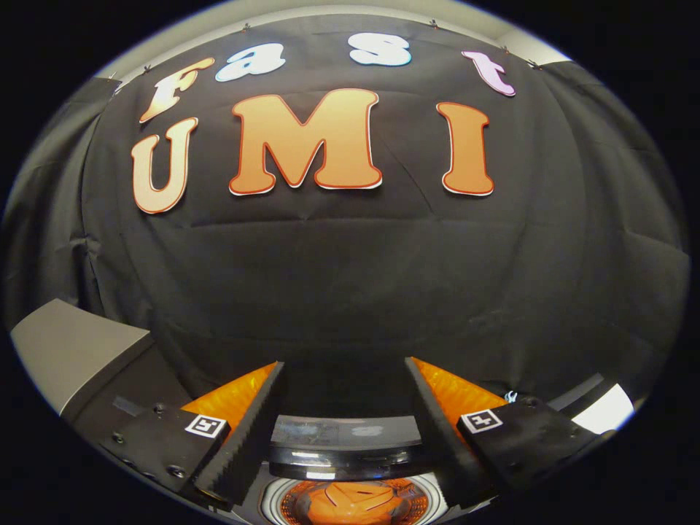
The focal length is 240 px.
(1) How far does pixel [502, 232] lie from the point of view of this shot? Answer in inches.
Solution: ~22.7 in
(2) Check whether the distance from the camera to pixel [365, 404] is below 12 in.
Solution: No
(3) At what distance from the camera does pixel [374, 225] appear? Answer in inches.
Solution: ~22.4 in
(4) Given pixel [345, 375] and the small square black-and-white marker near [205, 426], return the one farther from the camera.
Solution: Pixel [345, 375]
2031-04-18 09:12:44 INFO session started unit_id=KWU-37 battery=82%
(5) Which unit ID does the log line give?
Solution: KWU-37
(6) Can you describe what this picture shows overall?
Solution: A wide fisheye view looks past two gripper fingers with orange and black parts toward a dark cloth backdrop. Large colourful cut-out letters on the cloth spell "Fast UMI". Something shiny and orange is visible at the bottom, between the fingers.
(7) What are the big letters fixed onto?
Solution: A black cloth backdrop
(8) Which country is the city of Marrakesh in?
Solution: Marrakesh is in Morocco.
